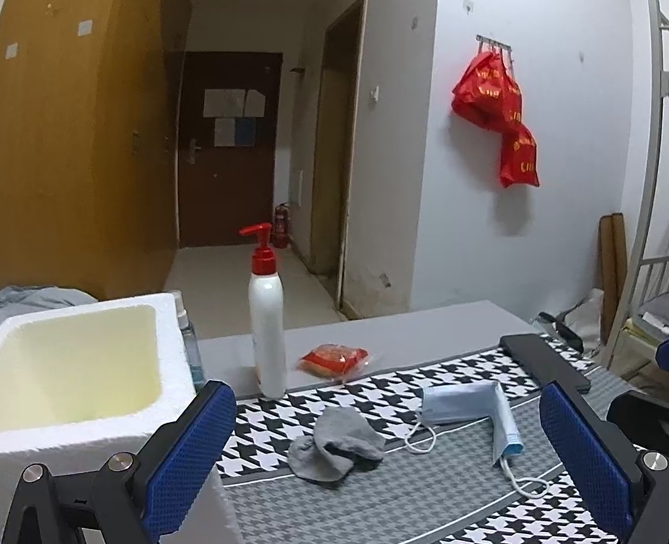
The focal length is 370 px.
hey which is further back, the black phone located at <542, 361> or the surface at <661, 327>
the surface at <661, 327>
What's the distance from my viewpoint to the red snack packet located at <334, 358>?
about 460mm
How far from the camera would you say the surface at <206, 377> is?
about 444mm
I need the actual distance from the red snack packet located at <334, 358> to the crumpled grey sock located at <335, 445>, not the on-screen one.
about 167mm
Looking at this photo, what's the depth of the crumpled grey sock located at <335, 445>?
about 298mm
